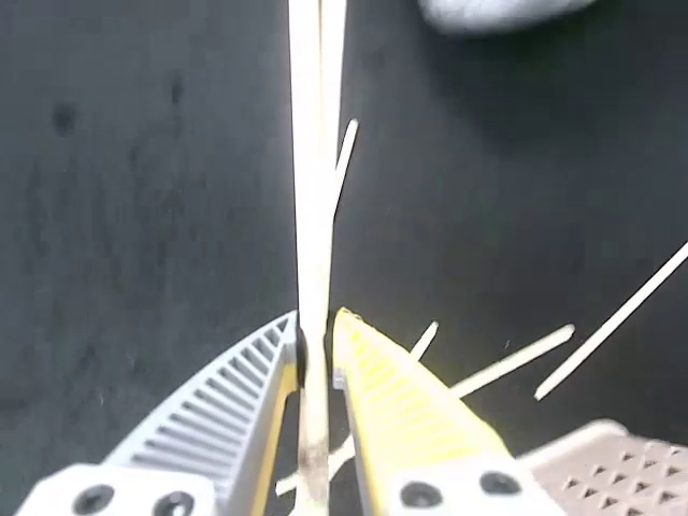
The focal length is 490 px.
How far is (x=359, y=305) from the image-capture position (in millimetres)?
293

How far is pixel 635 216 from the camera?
0.308 metres

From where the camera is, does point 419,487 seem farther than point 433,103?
No

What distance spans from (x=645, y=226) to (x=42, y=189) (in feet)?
1.217

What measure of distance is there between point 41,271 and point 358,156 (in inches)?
7.91

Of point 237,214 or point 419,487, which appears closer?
point 419,487

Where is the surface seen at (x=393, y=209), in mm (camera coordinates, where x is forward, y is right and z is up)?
(301, 38, 26)

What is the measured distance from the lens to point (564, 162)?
309 mm

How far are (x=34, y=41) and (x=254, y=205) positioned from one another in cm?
16.9

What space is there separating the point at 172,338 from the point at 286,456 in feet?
0.311

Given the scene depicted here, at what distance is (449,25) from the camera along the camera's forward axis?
0.268 metres

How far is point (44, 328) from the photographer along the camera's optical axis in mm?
284

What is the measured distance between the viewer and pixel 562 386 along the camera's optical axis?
0.291m

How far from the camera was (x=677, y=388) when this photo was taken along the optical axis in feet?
0.958

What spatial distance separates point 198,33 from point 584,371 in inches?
12.29

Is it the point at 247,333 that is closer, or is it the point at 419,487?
the point at 419,487

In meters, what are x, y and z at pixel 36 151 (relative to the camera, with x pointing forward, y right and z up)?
(0.295, -0.178, 0.061)

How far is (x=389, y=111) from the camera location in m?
0.307

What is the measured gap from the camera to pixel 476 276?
298 millimetres

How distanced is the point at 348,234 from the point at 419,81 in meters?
0.108

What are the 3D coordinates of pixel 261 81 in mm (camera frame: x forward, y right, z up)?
(305, -44, 106)
